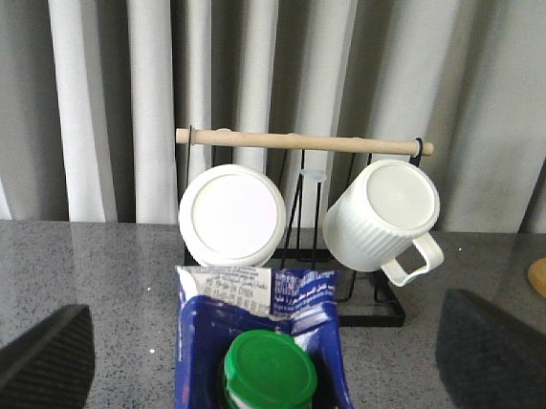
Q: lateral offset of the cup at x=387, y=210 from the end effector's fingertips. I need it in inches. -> right: 3.8 in
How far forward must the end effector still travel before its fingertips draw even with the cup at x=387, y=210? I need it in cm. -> 27.0 cm
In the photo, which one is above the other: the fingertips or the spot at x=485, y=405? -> the fingertips
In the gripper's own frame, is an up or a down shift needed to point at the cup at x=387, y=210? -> down
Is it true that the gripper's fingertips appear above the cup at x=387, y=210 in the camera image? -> no
